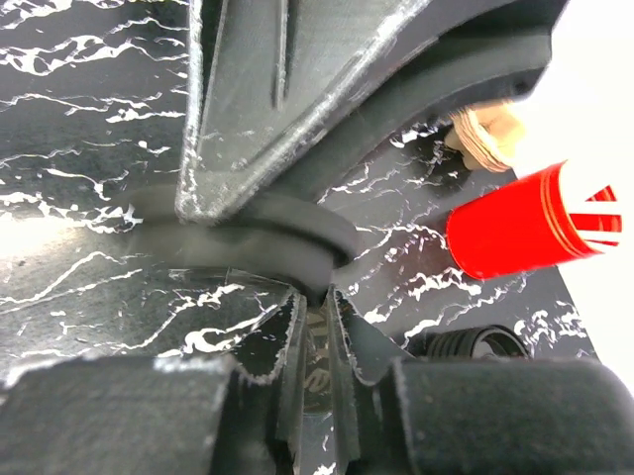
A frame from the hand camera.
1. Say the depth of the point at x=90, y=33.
Approximately 36.4 cm.
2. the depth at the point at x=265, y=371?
Approximately 7.1 cm.
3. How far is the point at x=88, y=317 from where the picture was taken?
Approximately 30.8 cm.
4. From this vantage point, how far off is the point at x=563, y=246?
Approximately 38.6 cm.
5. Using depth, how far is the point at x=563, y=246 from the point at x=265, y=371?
Approximately 40.5 cm.
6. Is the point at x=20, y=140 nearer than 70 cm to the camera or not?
Yes.
